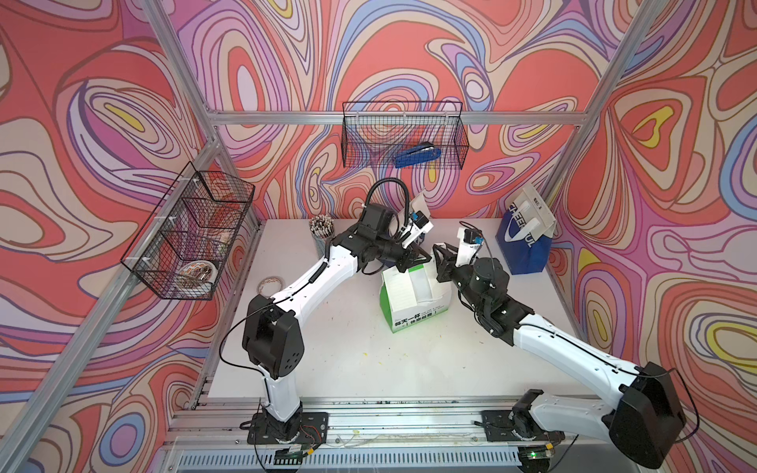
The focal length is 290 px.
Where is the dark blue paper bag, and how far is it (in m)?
(524, 233), 0.944 m
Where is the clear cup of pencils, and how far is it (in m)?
(321, 227), 0.956 m
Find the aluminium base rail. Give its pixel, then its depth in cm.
(364, 434), 74.3 cm
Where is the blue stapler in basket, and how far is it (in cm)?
(426, 151), 90.4 cm
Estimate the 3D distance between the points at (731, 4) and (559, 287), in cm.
80.4
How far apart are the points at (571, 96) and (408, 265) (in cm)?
73.8
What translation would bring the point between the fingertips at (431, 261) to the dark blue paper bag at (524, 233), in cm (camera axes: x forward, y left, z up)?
17.7, -33.6, 8.3
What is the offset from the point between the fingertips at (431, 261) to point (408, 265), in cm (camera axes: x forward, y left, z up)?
-3.8, 6.5, -0.8
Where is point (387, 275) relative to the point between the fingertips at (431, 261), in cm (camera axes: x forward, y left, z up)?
-1.3, 11.6, -3.7
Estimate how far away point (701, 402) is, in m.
0.607
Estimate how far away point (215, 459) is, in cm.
71.2
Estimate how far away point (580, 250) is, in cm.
96.7
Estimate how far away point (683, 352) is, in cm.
63.8
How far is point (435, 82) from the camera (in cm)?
86.3
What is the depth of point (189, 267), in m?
0.726
